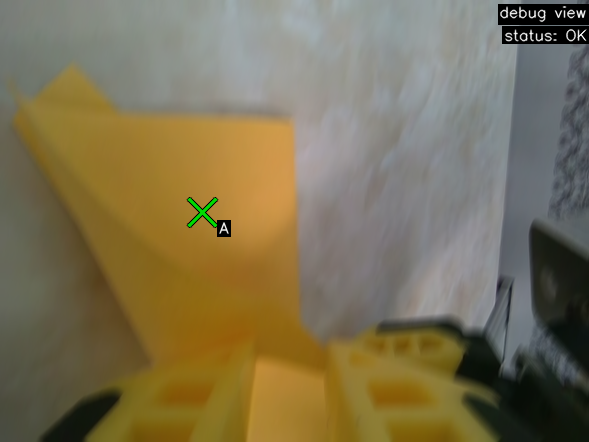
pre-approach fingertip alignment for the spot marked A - left 24 millimeters and up 32 millimeters
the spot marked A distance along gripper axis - 19 millimeters
